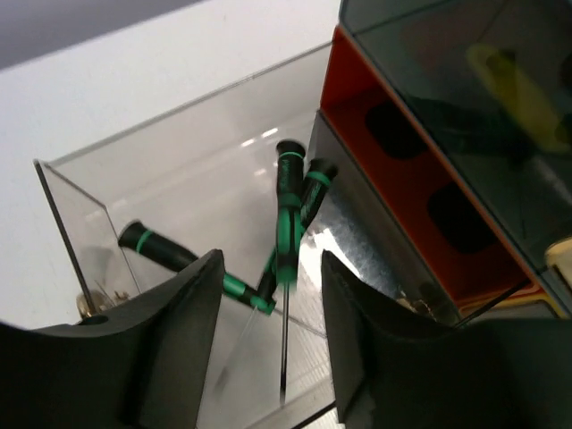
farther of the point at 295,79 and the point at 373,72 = point at 295,79
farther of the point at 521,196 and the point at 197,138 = point at 197,138
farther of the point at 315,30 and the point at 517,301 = point at 315,30
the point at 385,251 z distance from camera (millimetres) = 273
